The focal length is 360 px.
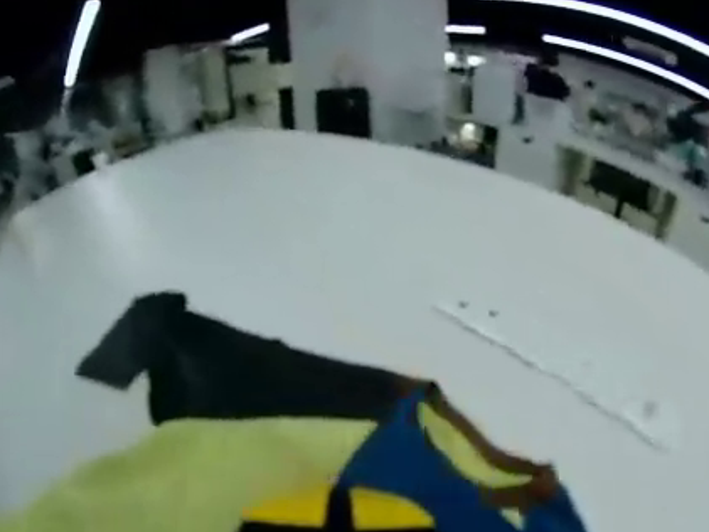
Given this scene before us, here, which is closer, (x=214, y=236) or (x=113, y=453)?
(x=113, y=453)

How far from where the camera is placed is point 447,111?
7.404 ft

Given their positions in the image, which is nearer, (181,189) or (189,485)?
(189,485)

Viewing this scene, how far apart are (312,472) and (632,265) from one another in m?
0.59

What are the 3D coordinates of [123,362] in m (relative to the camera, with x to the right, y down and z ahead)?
(-0.227, 0.088, 0.286)

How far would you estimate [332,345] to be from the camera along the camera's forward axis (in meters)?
0.32

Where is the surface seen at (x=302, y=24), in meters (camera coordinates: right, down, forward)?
(-0.405, -2.180, 2.595)

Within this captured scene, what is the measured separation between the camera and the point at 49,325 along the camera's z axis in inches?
13.47

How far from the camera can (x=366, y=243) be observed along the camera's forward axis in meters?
0.48

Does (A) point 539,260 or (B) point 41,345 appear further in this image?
(A) point 539,260

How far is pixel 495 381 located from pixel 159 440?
282mm

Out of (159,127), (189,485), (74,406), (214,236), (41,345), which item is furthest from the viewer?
(159,127)

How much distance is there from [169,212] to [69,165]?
15.072ft

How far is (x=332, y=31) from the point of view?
2.44m

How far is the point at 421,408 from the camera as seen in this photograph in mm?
249

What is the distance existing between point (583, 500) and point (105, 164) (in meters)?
1.76

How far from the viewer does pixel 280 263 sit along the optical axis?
43.3 centimetres

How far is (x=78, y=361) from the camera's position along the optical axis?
0.29m

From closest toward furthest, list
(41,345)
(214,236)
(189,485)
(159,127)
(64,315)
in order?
(189,485) < (41,345) < (64,315) < (214,236) < (159,127)

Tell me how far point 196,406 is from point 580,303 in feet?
1.43

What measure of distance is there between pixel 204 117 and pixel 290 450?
584.5cm

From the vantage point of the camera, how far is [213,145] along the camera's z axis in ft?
4.00

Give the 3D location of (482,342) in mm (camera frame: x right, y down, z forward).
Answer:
(124, 71, 321)
